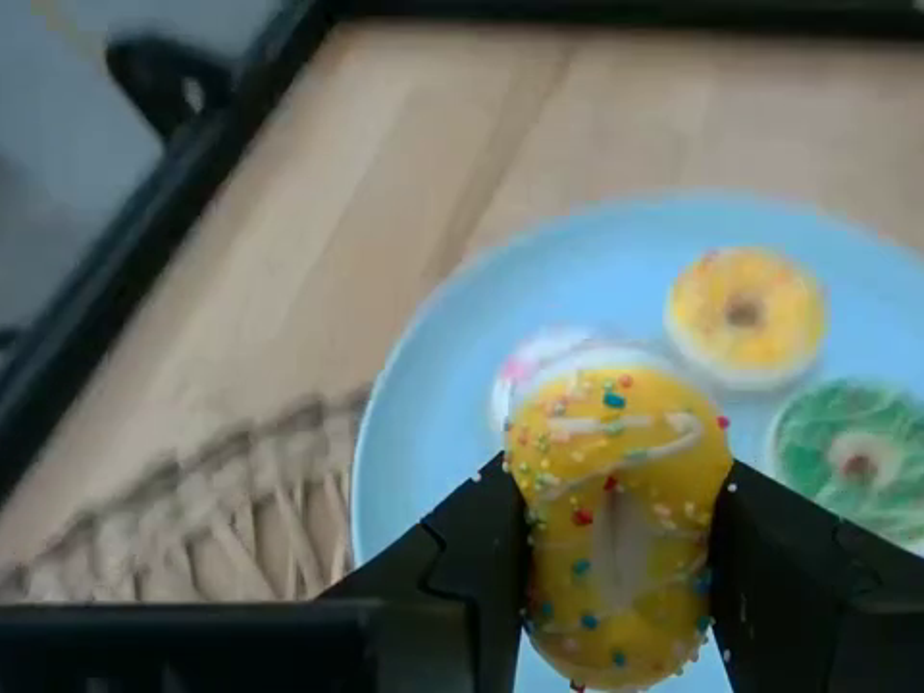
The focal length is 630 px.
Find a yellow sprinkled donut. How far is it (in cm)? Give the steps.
Location: (745, 305)
Opposite edges: (677, 283), (816, 352)
Size in the image = sqrt((816 - 677)^2 + (352 - 283)^2) = 155 px
Actual size ≈ 3.9 cm
Distance from the camera = focal length * actual size / size in the image = 630 * 3.9 / 155 = 15.9 cm
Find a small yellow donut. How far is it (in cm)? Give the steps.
Location: (618, 455)
Opposite edges: (528, 517), (711, 517)
Size in the image = 711 - 528 = 183 px
Actual size ≈ 2.5 cm
Distance from the camera = focal length * actual size / size in the image = 630 * 2.5 / 183 = 8.6 cm
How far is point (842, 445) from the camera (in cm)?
14.0
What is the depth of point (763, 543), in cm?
7.4
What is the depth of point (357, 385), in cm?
19.3
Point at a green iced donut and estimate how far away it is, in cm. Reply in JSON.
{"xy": [861, 451], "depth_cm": 13.9}
